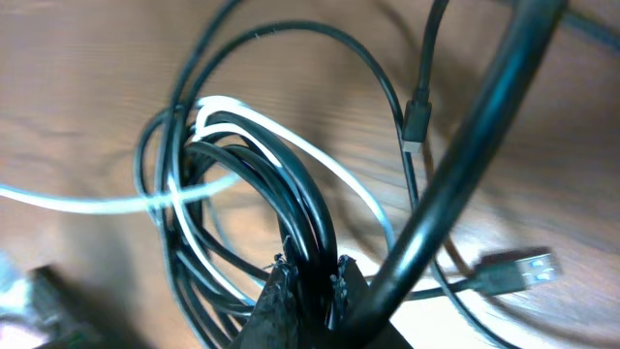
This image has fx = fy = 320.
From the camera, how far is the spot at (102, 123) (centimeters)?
About 37.6 centimeters

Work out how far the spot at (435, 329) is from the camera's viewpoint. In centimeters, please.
About 16.3 centimeters

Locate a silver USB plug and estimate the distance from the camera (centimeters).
(512, 269), 14.4 centimeters

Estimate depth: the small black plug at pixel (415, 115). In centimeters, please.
About 16.3 centimeters

